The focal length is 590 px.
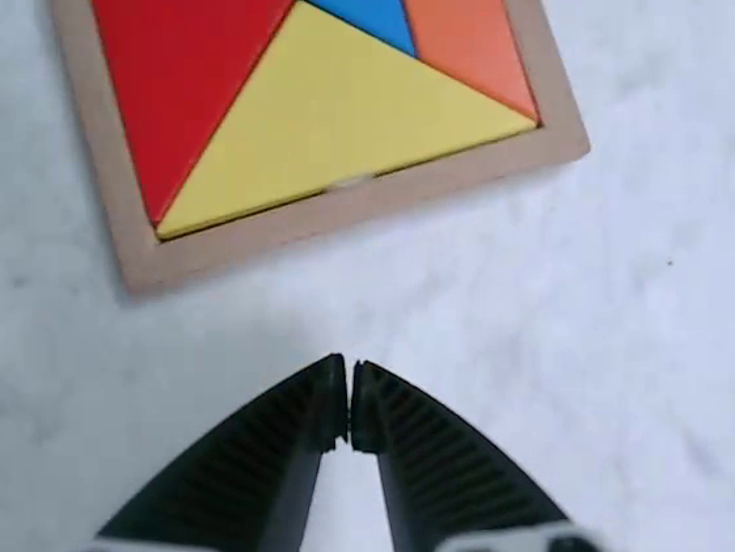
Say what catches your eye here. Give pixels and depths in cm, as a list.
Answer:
- tray (347, 201): 16.3 cm

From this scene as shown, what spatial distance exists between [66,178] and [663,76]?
169 millimetres

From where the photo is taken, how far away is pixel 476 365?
0.536ft

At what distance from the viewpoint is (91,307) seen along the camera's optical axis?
0.16 metres

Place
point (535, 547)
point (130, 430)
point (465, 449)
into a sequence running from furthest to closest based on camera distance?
1. point (130, 430)
2. point (465, 449)
3. point (535, 547)

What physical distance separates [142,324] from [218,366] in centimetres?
2.3

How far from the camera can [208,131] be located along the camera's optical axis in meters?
0.16

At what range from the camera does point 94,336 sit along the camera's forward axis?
0.506ft

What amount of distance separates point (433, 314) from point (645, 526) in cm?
8.6

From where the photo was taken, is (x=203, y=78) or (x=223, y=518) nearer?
(x=223, y=518)

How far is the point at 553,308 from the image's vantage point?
167mm

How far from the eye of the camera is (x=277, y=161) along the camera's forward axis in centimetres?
16.3

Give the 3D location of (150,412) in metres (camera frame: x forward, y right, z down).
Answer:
(0.152, -0.055, 0.035)

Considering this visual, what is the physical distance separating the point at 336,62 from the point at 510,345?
0.09m

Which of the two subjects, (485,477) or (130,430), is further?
(130,430)

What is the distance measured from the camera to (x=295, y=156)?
16.3 centimetres

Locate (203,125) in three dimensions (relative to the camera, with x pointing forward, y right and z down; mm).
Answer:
(162, -44, -41)

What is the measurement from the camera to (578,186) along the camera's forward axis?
0.17 meters
